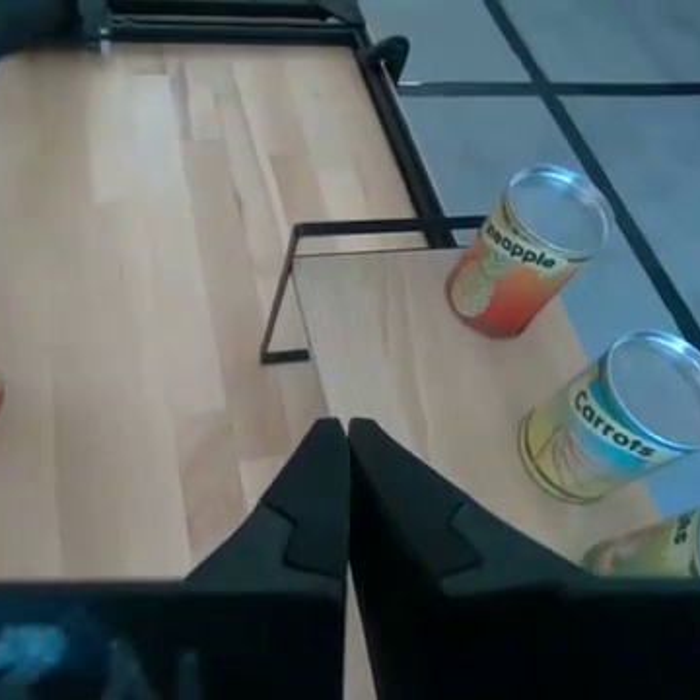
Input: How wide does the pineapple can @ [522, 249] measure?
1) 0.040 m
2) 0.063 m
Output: 2
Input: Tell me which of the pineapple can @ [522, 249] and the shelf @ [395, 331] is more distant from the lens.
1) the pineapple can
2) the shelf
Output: 2
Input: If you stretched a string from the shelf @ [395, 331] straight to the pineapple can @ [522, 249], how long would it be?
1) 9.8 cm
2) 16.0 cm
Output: 1
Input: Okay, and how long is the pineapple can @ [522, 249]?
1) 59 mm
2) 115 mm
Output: 2
